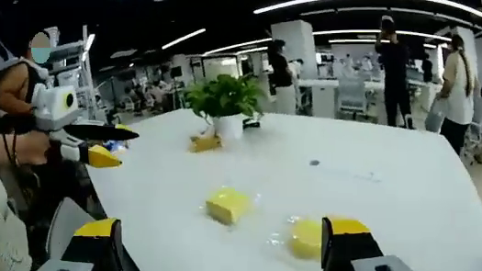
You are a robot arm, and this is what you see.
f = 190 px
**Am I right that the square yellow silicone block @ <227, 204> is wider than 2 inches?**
Yes

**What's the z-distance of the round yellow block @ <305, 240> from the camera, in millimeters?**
292 millimeters

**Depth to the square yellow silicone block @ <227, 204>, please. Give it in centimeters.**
43.1 centimeters

